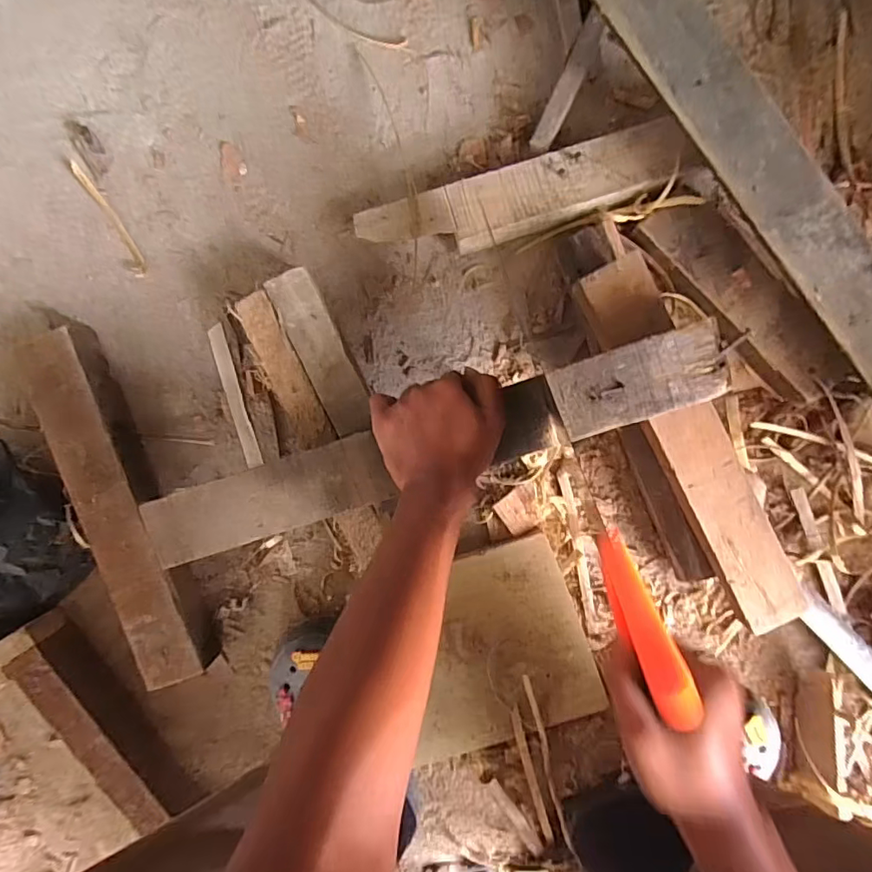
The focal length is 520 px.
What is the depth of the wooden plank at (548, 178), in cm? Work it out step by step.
Edges: (366, 240), (688, 140)
True size: about 32.7 cm
Size in pixels = sqrt((688 - 366)^2 + (240 - 140)^2) = 337 px
Depth = focal length * true size / size in pixels = 520 * 32.7 / 337 = 50.5 cm
